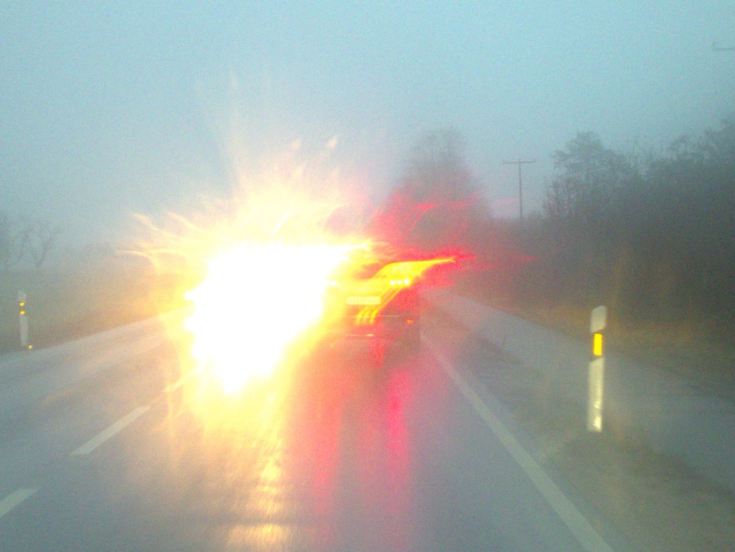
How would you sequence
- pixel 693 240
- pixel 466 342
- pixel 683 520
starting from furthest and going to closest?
pixel 693 240, pixel 466 342, pixel 683 520

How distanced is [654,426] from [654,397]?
9.9 inches

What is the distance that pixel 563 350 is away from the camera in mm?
14453

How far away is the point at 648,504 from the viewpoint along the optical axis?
1082cm

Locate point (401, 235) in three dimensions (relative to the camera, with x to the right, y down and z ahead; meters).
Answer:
(0.50, -0.58, 24.28)

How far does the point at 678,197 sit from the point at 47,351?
1291 cm

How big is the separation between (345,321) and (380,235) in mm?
1344

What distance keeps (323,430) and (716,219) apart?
1253cm

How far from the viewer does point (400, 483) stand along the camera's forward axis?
2426 cm

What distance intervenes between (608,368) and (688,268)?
1912cm

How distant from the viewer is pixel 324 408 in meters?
24.3

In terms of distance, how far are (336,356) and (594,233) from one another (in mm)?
22665

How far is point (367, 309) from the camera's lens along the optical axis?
24.3 m

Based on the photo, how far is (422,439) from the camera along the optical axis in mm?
24339

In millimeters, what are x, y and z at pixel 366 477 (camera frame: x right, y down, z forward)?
(-11, 2914, 24255)

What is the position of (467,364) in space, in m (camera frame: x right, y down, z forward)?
(1.40, 1.23, 23.22)

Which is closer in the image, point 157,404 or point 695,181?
point 157,404

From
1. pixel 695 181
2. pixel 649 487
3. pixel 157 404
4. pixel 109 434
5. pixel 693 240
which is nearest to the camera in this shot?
pixel 649 487

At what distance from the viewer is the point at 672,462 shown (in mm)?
13034

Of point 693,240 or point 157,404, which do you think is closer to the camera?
point 157,404

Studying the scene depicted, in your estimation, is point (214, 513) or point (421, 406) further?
point (421, 406)

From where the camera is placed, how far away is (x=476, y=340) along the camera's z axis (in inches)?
957

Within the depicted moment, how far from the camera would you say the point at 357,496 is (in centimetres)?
2407
